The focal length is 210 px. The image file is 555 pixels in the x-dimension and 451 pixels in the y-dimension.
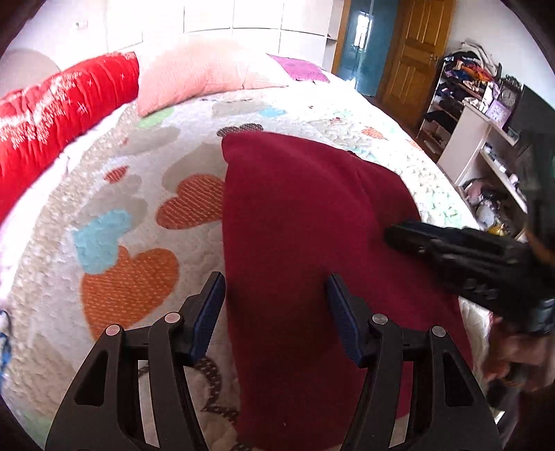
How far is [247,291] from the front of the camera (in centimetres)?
11.8

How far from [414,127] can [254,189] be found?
2.65 meters

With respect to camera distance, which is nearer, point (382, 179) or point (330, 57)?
point (382, 179)

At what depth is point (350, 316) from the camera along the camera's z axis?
80 millimetres

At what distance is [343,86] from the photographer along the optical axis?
63.7 cm

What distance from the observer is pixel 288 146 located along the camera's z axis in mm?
194

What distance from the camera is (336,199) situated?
0.16 meters

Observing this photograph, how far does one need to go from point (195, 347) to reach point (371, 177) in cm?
18.9

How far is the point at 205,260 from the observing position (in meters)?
0.18

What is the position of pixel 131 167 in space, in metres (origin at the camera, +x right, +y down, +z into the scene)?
(-0.215, -0.090, 0.262)

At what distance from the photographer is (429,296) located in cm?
12.9

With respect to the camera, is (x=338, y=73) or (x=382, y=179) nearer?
(x=382, y=179)

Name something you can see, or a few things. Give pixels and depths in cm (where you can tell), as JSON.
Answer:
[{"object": "heart-patterned quilt", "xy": [114, 207], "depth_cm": 21.0}, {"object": "purple cloth", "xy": [298, 68], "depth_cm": 63.9}, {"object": "wooden door", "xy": [420, 52]}, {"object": "dark red garment", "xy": [305, 222], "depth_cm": 14.3}, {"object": "red bolster", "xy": [52, 115]}, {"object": "pink pillow", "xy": [207, 76], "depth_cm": 38.4}]

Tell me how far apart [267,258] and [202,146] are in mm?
244

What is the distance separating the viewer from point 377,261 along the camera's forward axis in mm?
144

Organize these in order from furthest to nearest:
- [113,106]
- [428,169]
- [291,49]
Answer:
[291,49]
[113,106]
[428,169]

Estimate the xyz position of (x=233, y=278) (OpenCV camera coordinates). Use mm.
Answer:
(-25, 31, 124)

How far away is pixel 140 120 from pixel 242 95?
9.77 inches
